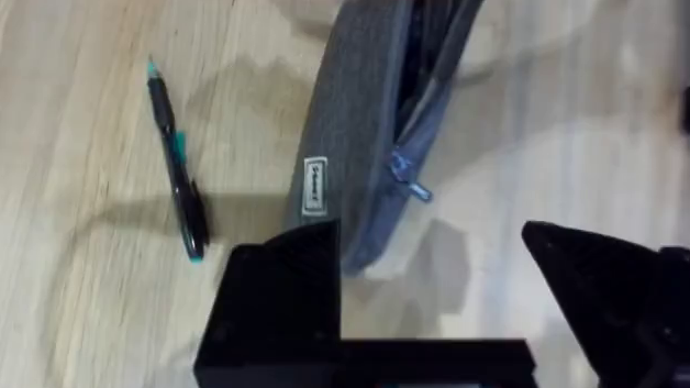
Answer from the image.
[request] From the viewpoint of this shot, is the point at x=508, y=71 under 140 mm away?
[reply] No.
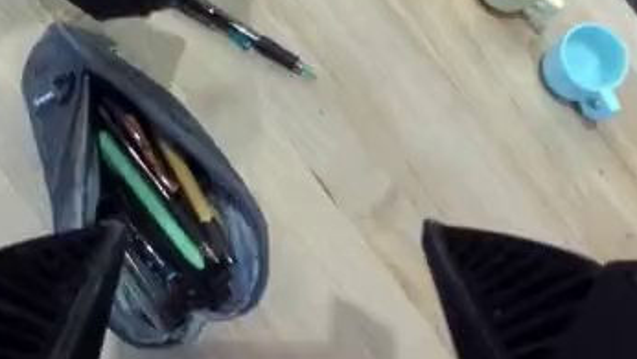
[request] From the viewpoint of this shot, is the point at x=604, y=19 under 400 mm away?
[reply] No.
